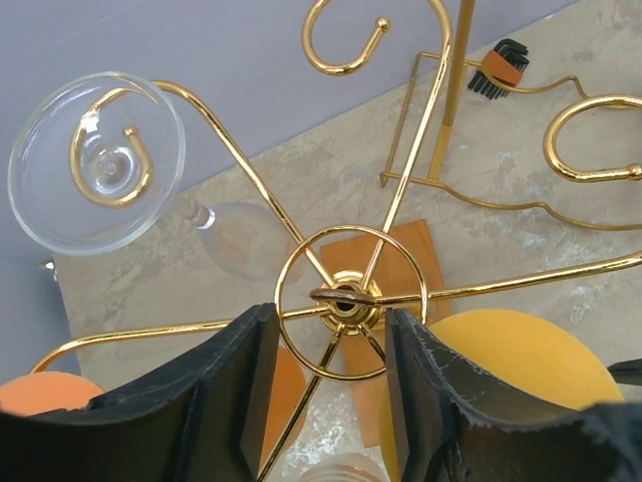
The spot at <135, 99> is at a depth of 169 millimetres.
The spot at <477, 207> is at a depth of 477 millimetres.
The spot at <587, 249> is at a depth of 442 millimetres.
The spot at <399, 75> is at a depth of 519 millimetres.
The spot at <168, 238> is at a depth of 547 millimetres.
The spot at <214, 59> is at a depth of 404 millimetres.
